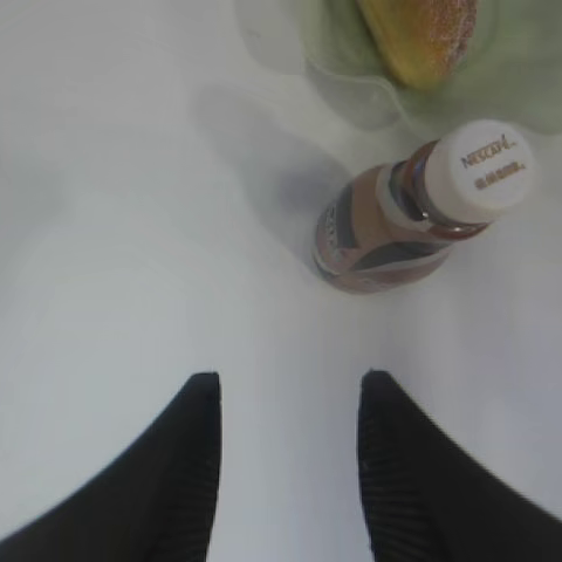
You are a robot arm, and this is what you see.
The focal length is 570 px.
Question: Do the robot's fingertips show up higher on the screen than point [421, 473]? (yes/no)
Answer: yes

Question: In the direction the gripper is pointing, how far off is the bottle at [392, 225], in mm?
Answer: 120mm

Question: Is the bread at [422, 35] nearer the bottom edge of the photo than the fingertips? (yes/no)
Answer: no

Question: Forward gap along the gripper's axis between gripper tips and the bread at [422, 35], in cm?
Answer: 24cm

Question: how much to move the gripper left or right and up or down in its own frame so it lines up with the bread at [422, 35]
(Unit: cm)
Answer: right by 7cm and up by 7cm

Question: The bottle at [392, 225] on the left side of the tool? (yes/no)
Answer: no

